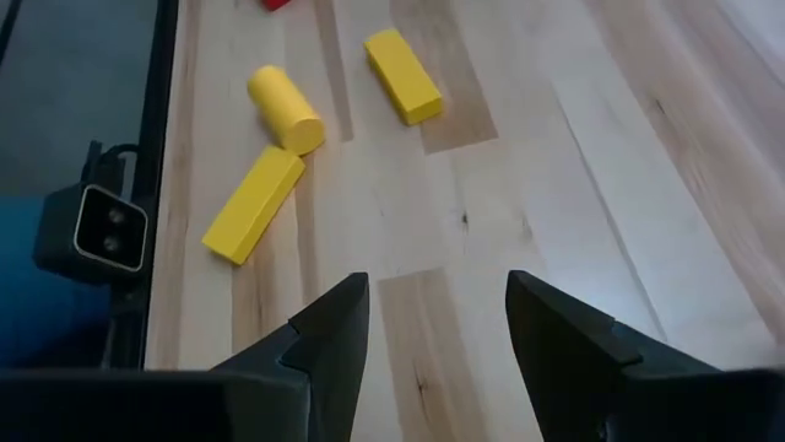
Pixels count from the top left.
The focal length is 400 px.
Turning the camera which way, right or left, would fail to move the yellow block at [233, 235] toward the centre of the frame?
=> right
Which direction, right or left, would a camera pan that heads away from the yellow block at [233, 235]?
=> right
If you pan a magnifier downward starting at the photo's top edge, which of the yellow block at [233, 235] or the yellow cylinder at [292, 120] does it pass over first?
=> the yellow cylinder
